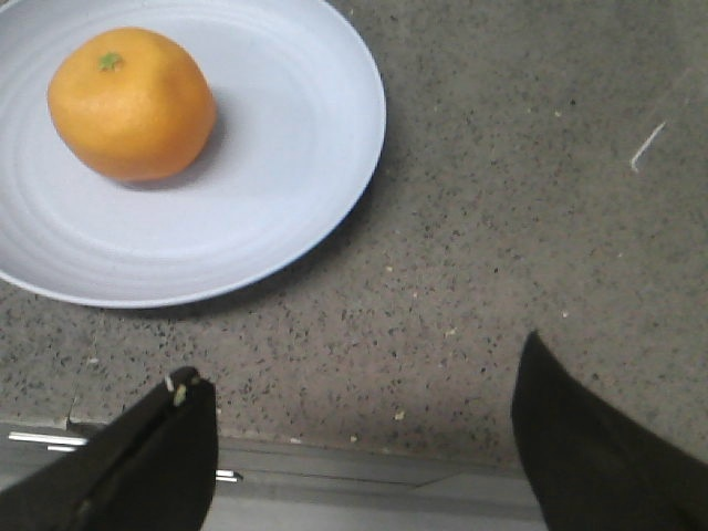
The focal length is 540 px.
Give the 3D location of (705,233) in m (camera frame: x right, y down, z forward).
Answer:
(0.190, -0.010, 0.294)

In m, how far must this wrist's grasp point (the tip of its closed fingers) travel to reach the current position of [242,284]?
0.125

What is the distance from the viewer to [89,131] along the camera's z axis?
24.3 cm

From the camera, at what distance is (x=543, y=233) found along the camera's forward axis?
0.942ft

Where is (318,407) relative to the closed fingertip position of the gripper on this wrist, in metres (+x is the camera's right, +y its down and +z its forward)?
(-0.017, 0.036, 0.122)

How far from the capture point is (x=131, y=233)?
0.271 meters

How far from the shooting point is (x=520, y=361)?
25.3cm

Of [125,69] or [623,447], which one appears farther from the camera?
[125,69]

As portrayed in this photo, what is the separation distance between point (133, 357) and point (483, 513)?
16.6 cm

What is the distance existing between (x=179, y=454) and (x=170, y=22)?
0.992ft

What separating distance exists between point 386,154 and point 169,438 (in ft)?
0.774

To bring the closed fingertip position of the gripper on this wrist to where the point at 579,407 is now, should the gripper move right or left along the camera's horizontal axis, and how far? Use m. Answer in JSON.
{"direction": "right", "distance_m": 0.034}

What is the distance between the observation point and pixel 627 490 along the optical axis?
0.233 ft

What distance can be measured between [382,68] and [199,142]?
0.129 metres

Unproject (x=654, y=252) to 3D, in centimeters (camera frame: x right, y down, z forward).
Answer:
(15.8, 0.0, 28.6)

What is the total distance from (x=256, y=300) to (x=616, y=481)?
0.204m

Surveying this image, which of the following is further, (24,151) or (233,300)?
(24,151)

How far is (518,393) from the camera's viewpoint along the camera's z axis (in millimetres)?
112

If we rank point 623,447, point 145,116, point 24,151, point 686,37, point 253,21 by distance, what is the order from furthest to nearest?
point 686,37
point 253,21
point 24,151
point 145,116
point 623,447

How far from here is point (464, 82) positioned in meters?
0.334

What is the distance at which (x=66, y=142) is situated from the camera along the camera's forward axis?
0.827 feet

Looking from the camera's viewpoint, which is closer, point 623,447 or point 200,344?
point 623,447

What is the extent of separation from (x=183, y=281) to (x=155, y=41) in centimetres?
11.1

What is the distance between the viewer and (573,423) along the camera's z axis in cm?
8.7

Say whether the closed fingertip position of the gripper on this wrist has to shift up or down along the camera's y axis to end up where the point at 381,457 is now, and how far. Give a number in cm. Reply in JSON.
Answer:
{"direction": "down", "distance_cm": 5.5}

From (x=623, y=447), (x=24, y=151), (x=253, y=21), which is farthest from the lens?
(x=253, y=21)

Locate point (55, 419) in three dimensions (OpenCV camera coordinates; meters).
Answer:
(-0.125, 0.071, 0.233)
